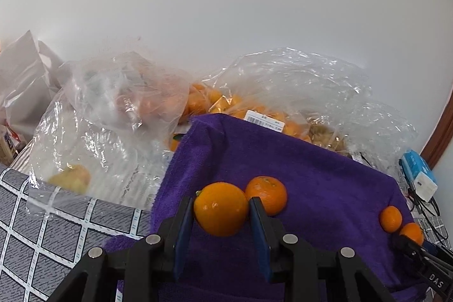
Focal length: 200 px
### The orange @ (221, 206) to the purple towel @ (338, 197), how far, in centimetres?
Approx. 20.1 centimeters

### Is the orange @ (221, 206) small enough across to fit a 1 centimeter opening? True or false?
False

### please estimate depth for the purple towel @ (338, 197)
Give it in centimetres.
Approx. 22.4 centimeters

